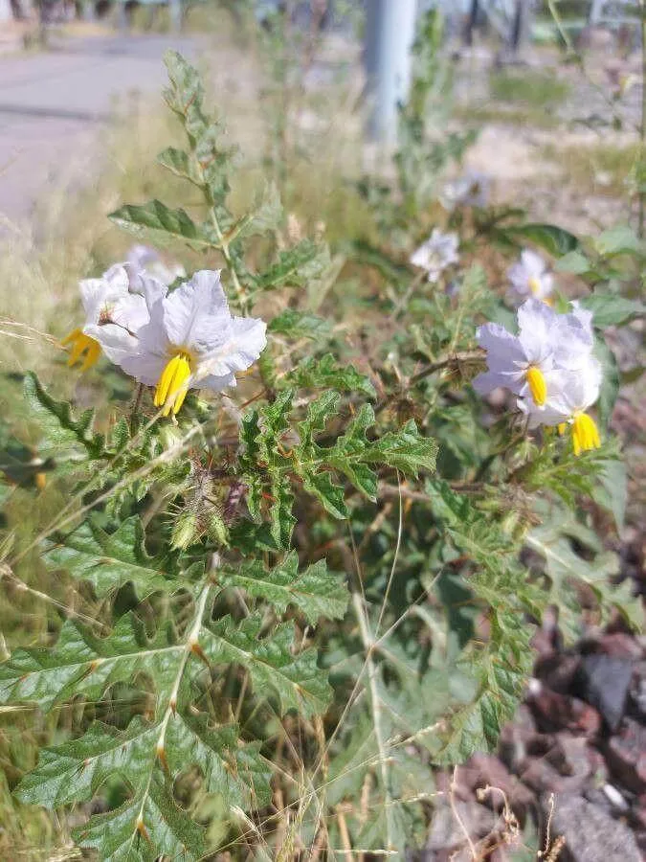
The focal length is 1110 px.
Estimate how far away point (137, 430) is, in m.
0.335
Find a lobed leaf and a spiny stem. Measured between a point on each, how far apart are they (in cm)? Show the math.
Lobed leaf: pixel (110, 558), depth ≈ 33.7 cm
Spiny stem: pixel (174, 690), depth ≈ 33.0 cm
Offset across the image ≈ 4.3 cm
Depth offset = 33.7 - 33.0 = 0.7 cm
Straight-line distance = √(offset across the image² + depth offset²) = √(4.3² + 0.7²) = 4.4 cm
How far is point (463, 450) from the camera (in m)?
0.443
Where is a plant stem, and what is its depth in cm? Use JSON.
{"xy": [375, 714], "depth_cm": 40.0}
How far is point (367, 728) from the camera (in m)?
0.398
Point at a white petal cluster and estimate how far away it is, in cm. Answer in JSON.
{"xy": [167, 331], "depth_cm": 32.5}
